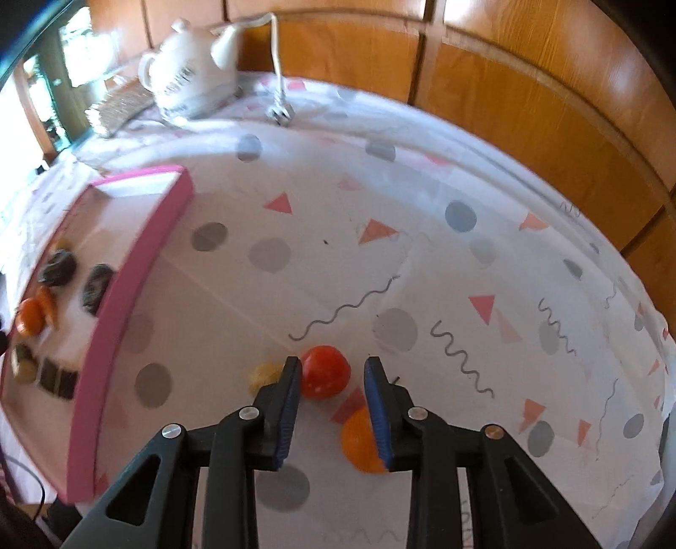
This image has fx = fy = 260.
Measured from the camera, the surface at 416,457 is 6.3 cm away.
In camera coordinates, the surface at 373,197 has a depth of 21.7 cm.
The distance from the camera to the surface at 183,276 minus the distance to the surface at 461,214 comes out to -3.6 cm.
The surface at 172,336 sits 15.0 cm from the camera.
